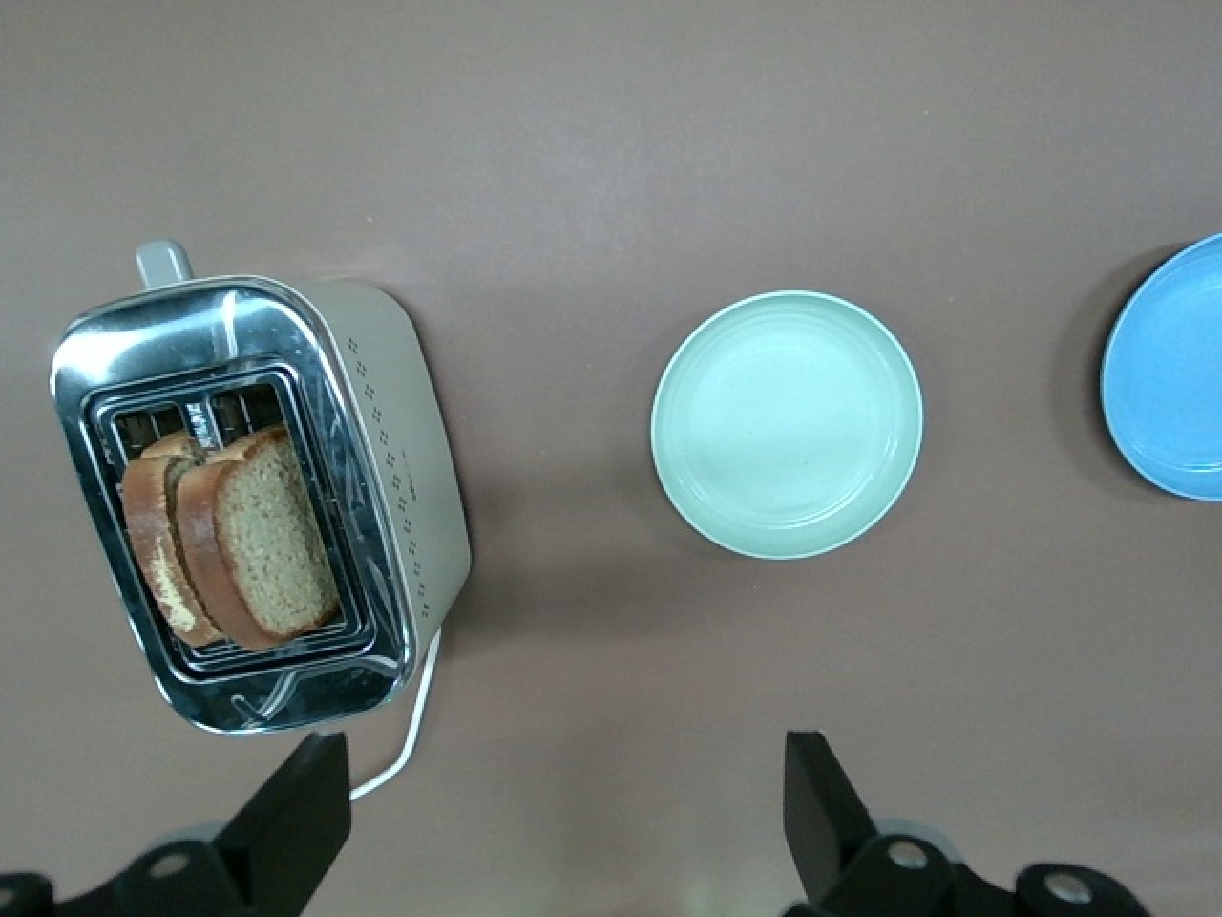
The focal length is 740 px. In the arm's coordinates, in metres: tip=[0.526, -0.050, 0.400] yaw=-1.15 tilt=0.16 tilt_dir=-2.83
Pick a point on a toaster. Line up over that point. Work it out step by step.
Toaster: at (218, 358)
Where the gripper would land: (612, 416)
Gap right in the picture ≈ -0.192 m
Gap up in the picture ≈ 0.067 m
Picture right, in the arm's axes = (cos(yaw), sin(yaw)) = (cos(-1.15), sin(-1.15)) = (0.408, -0.913)
Picture up, in the arm's axes = (-sin(yaw), cos(yaw)) = (0.913, 0.408)
Move = gap right × picture right + gap up × picture up = -0.192 × (0.408, -0.913) + 0.067 × (0.913, 0.408) = (-0.017, 0.203) m
Goal = tip + move = (0.526, -0.050) + (-0.017, 0.203) = (0.509, 0.153) m
Length of the move = √((-0.017)² + 0.203²) = 0.204 m
Lined up already (within 0.02 m)? 0.204 ≥ 0.02, so no
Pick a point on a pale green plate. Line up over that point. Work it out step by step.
Pale green plate: at (787, 405)
Where the gripper would land: (612, 416)
Gap right in the picture ≈ 0.132 m
Gap up in the picture ≈ 0.007 m
Picture right, in the arm's axes = (cos(yaw), sin(yaw)) = (cos(-1.15), sin(-1.15)) = (0.408, -0.913)
Picture up, in the arm's axes = (-sin(yaw), cos(yaw)) = (0.913, 0.408)
Move = gap right × picture right + gap up × picture up = 0.132 × (0.408, -0.913) + 0.007 × (0.913, 0.408) = (0.060, -0.118) m
Goal = tip + move = (0.526, -0.050) + (0.060, -0.118) = (0.586, -0.168) m
Length of the move = √(0.060² + (-0.118)²) = 0.132 m
Lined up already (within 0.02 m)? 0.132 ≥ 0.02, so no
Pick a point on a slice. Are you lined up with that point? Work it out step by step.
Slice: at (249, 530)
Where the gripper would land: (612, 416)
Gap right in the picture ≈ -0.177 m
Gap up in the picture ≈ -0.016 m
Picture right, in the arm's axes = (cos(yaw), sin(yaw)) = (cos(-1.15), sin(-1.15)) = (0.408, -0.913)
Picture up, in the arm's axes = (-sin(yaw), cos(yaw)) = (0.913, 0.408)
Move = gap right × picture right + gap up × picture up = -0.177 × (0.408, -0.913) + (-0.016) × (0.913, 0.408) = (-0.087, 0.155) m
Goal = tip + move = (0.526, -0.050) + (-0.087, 0.155) = (0.439, 0.105) m
Length of the move = √((-0.087)² + 0.155²) = 0.178 m
Lined up (within 0.02 m)? 0.178 ≥ 0.02, so no
